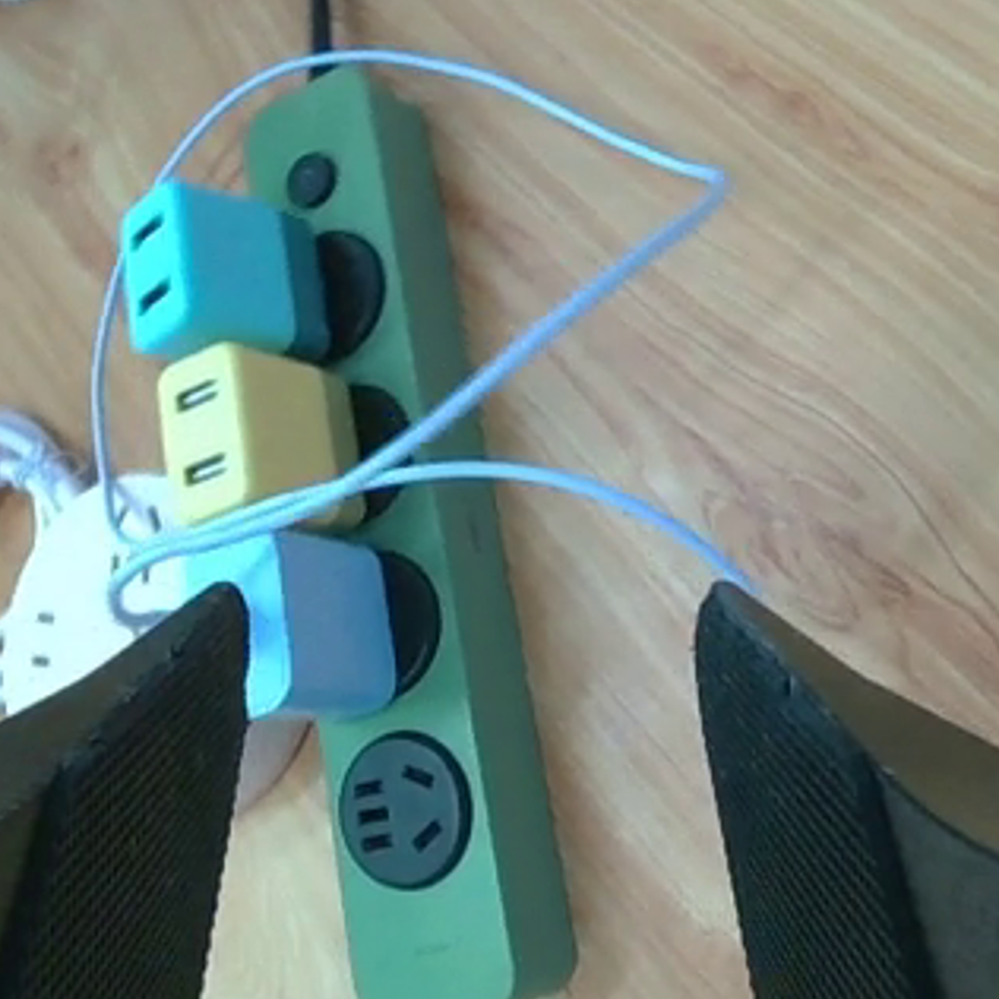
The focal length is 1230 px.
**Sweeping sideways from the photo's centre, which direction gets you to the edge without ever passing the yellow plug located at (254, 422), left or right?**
right

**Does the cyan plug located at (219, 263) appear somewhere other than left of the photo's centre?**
no

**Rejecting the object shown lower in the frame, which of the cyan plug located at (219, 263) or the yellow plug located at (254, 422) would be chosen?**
the cyan plug

